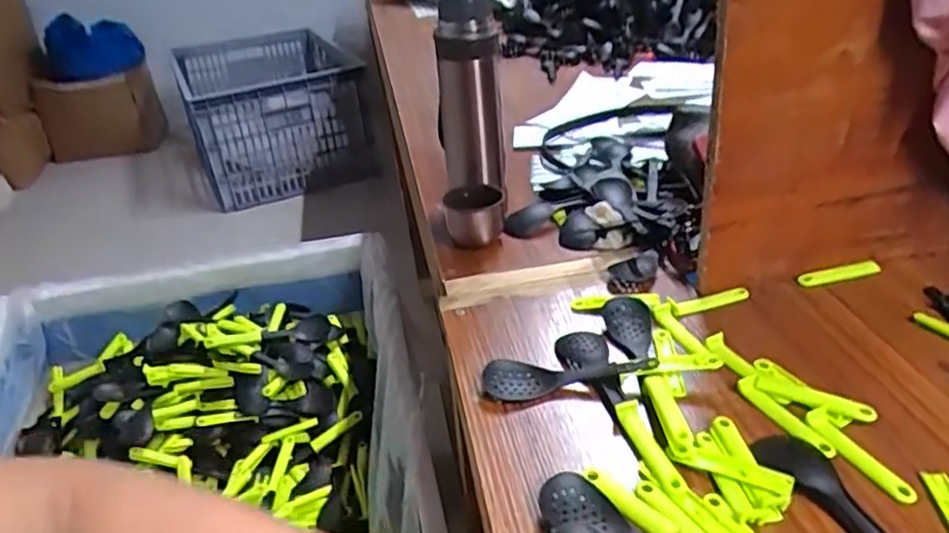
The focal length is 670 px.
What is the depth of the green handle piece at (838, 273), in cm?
60.7
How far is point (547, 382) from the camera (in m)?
0.494
